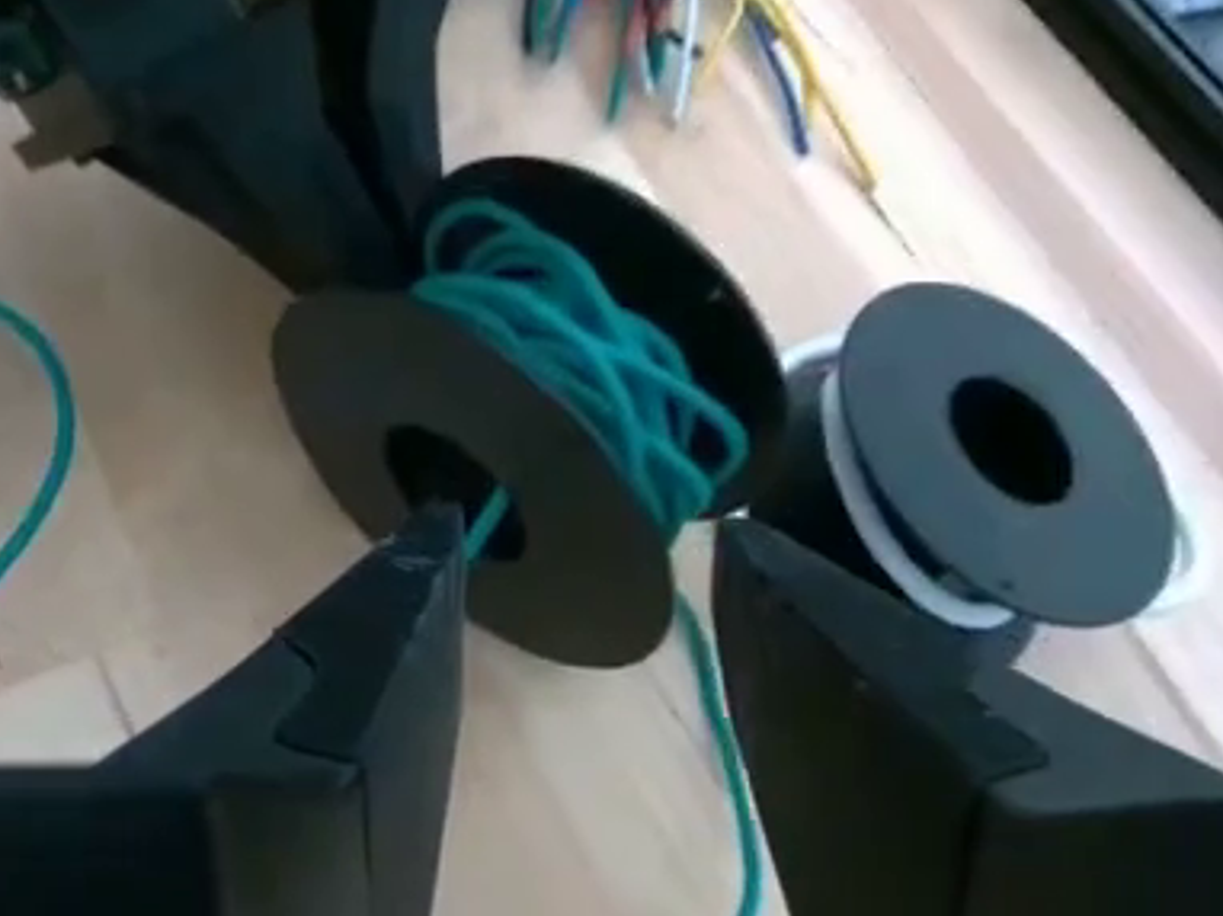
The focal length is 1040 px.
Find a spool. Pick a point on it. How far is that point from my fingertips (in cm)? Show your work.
Where the fingertips would meet: pixel (599, 553), depth: about 10.9 cm
Spool: pixel (987, 440), depth: about 19.0 cm
Forward = object depth - fingertip depth = 19.0 - 10.9 = 8.1 cm
Right of the fingertips: about 7.9 cm
Down from the fingertips: about -0.7 cm
Total distance = sqrt(forward^2 + right^2 + down^2) = sqrt(8.1^2 + 7.9^2 + (-0.7)^2) = 11.3 cm
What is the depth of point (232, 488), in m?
0.169
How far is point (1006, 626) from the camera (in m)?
0.193
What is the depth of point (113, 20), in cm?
12.9
